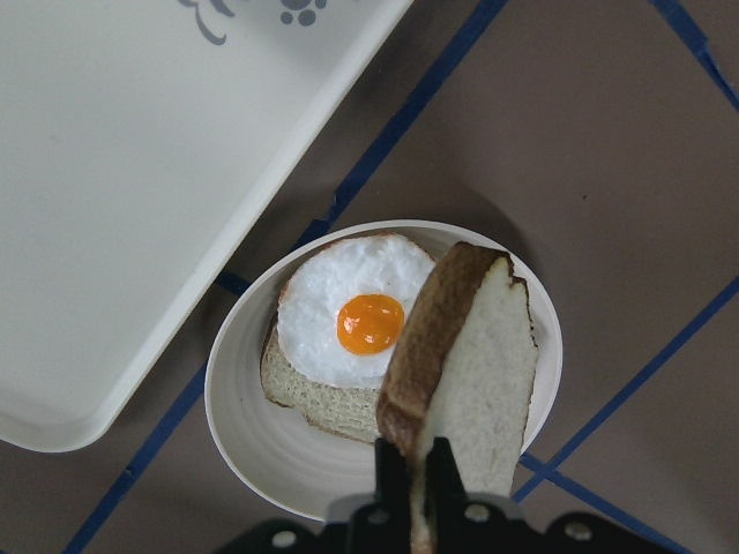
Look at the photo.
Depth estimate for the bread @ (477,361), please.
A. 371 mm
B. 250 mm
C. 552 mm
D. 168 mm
D
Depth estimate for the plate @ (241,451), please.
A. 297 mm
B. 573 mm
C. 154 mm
A
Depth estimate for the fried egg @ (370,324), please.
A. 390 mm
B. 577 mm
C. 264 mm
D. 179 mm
C
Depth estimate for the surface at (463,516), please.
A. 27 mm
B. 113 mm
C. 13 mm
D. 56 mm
B
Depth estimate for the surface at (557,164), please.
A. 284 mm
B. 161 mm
A
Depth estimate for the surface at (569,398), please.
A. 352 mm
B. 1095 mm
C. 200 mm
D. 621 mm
A
